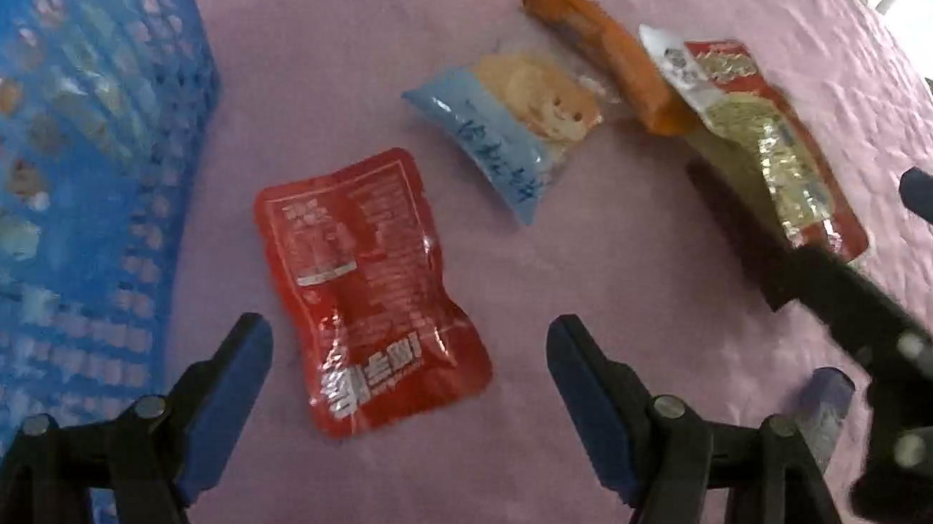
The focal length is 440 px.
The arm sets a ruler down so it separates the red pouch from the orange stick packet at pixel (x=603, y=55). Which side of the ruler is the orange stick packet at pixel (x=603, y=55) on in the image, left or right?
right
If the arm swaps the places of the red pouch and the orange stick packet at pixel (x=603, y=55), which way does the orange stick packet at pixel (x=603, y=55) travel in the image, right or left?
left
